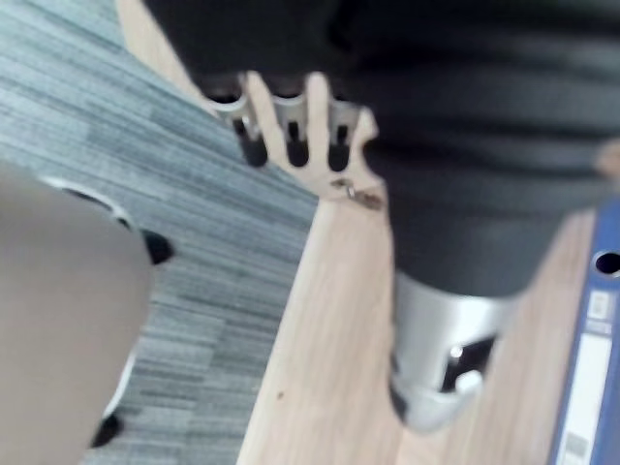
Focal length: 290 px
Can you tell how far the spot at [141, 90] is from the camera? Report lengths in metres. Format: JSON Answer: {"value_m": 0.525}
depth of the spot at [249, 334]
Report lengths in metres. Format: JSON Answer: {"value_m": 0.597}
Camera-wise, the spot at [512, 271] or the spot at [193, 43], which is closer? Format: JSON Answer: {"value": "spot at [193, 43]"}
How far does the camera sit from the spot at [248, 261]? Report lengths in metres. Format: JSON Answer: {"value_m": 0.599}
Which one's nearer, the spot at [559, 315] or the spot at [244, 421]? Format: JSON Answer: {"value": "spot at [559, 315]"}
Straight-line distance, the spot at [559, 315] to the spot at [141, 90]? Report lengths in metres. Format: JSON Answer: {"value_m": 0.691}
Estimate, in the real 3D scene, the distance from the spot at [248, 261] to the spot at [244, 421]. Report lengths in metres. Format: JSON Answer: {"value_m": 0.325}
